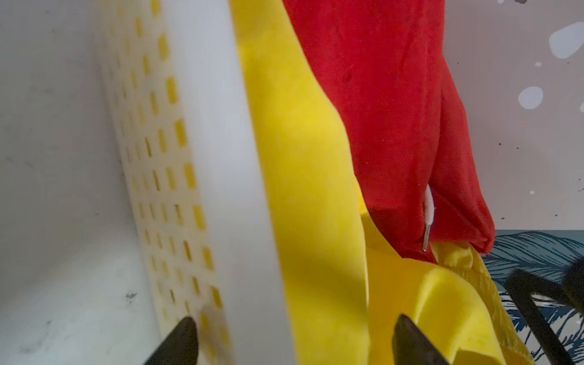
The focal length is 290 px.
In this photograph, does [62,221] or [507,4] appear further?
[507,4]

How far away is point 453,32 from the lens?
1.156 feet

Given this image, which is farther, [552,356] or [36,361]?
[552,356]

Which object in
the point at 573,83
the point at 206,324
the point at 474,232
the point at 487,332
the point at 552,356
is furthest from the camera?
the point at 573,83

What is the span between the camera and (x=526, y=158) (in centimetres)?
34.7

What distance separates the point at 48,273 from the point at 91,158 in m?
0.04

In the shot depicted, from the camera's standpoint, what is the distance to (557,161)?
33.3 centimetres

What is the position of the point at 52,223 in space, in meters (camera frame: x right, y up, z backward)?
(-0.091, -0.014, -0.115)

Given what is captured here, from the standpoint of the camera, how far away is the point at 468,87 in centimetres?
36.0

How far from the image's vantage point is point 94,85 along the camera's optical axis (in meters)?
0.13

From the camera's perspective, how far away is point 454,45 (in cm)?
35.6

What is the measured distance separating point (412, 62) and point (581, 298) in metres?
0.12

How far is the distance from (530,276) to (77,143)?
10.55 inches

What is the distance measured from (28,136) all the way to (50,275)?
49 mm

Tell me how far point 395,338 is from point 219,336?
0.178 feet

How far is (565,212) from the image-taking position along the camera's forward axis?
1.120ft

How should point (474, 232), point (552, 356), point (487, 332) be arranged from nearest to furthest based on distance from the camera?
point (487, 332) < point (552, 356) < point (474, 232)

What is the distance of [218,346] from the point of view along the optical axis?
0.09 m

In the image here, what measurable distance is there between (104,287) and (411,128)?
0.531 feet

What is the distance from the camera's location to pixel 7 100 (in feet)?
0.34

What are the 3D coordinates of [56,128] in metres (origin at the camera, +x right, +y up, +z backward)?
(-0.094, 0.021, -0.117)

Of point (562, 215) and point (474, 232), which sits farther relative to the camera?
point (562, 215)

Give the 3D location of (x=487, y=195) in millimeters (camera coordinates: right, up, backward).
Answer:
(252, -14, -378)
